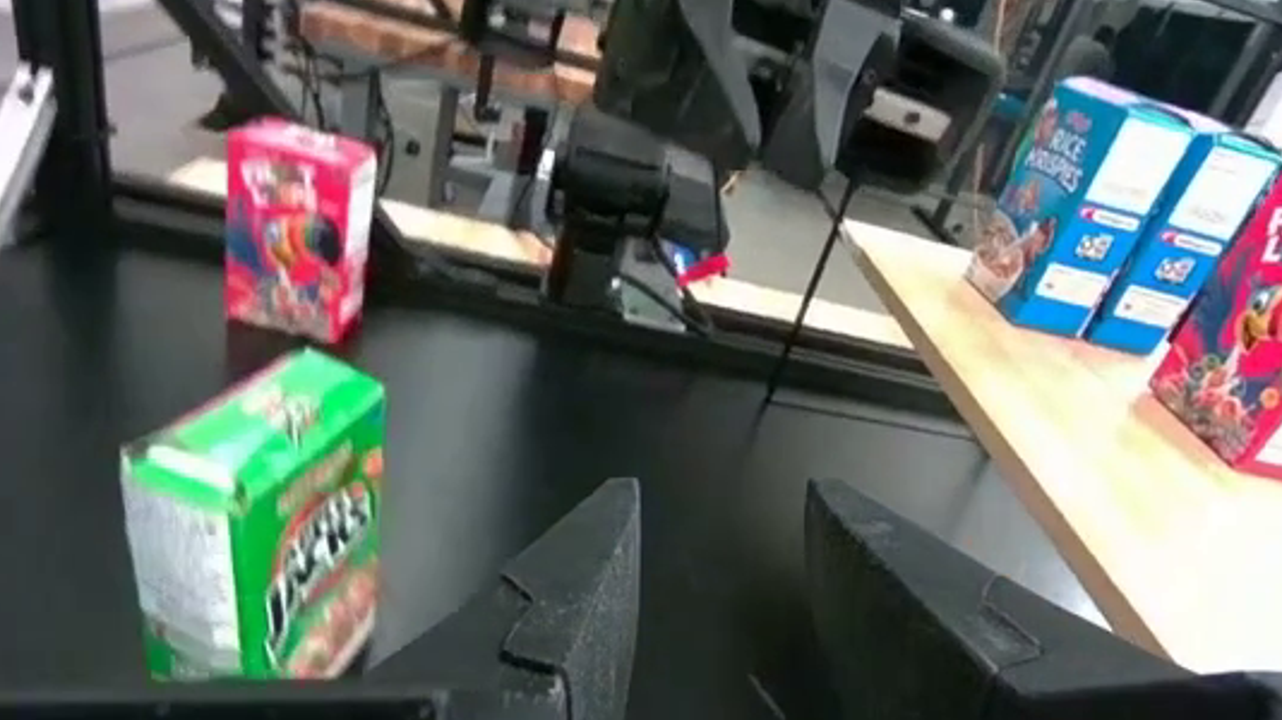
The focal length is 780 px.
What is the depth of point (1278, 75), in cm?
386.2
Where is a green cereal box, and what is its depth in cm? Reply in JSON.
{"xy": [250, 486], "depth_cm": 21.5}
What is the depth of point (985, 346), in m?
0.392
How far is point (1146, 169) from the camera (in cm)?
38.6
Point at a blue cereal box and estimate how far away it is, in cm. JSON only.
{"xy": [1105, 150], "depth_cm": 38.3}
